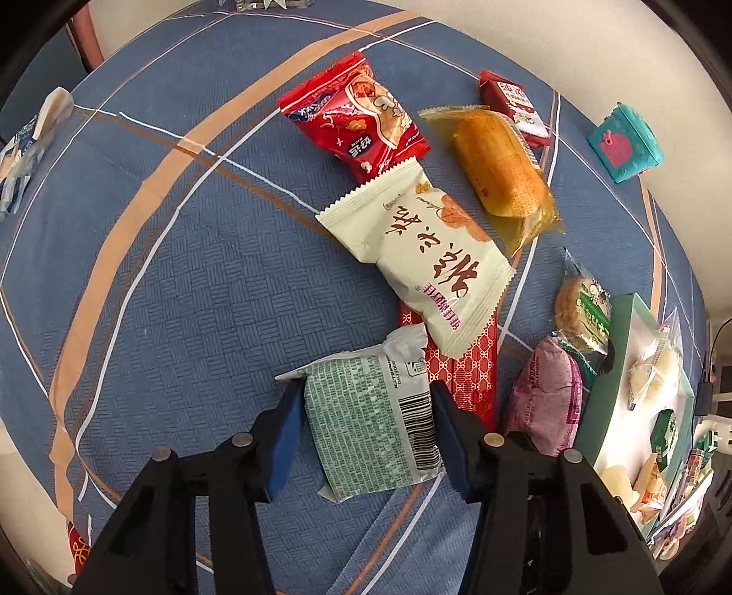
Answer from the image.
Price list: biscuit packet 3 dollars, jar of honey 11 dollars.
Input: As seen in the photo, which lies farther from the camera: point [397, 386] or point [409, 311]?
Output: Point [409, 311].
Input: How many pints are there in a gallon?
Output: There are 8 pints in a gallon.
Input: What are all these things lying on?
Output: They are lying on a blue cloth with white and tan lines.
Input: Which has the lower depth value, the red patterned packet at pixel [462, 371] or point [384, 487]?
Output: Point [384, 487].
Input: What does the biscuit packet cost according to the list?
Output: 3 dollars
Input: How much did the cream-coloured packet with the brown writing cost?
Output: The photo doesn't show what that packet cost, so I can't tell.
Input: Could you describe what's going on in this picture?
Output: A black two-fingered gripper is at a packet with green print and a barcode. Around it are several wrapped items in red, cream, yellow and pink packaging. A green-rimmed tray with more items sits off to the right.
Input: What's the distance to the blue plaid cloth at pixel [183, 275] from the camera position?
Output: Around 127 mm.
